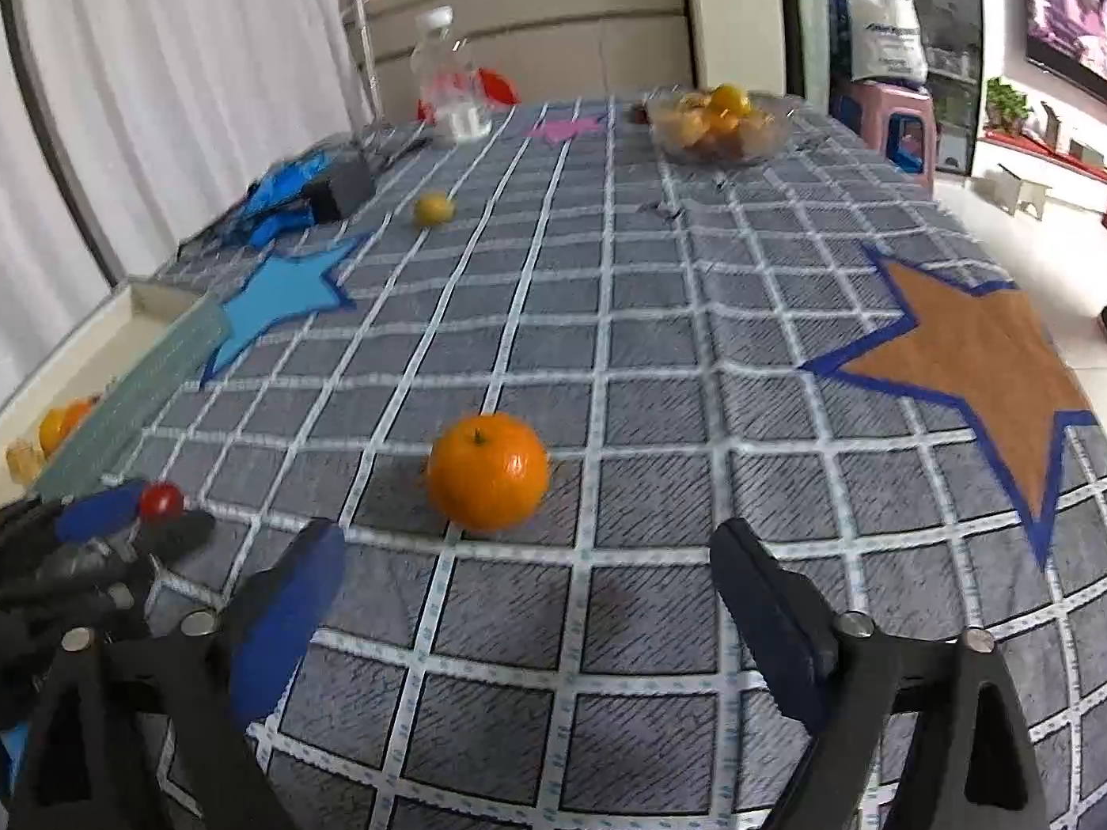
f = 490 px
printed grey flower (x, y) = not in the image
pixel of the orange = (487, 471)
